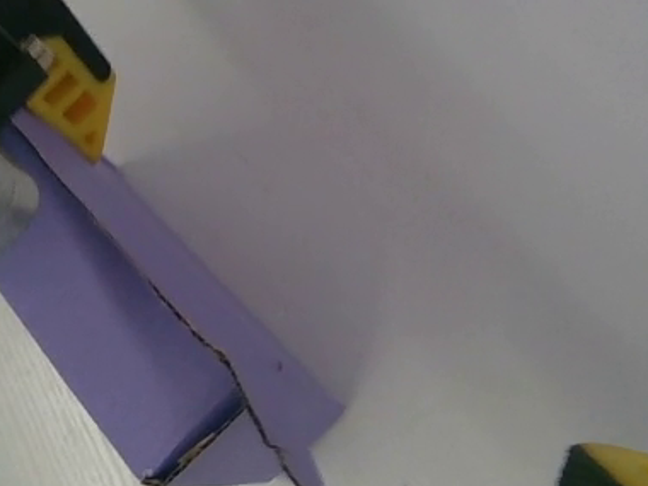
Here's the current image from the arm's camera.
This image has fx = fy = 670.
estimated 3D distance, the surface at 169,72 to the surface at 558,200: 18 centimetres
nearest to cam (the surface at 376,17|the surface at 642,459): the surface at 642,459
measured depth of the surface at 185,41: 32 centimetres
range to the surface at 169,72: 31 centimetres
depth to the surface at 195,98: 31 centimetres
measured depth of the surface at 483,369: 25 centimetres
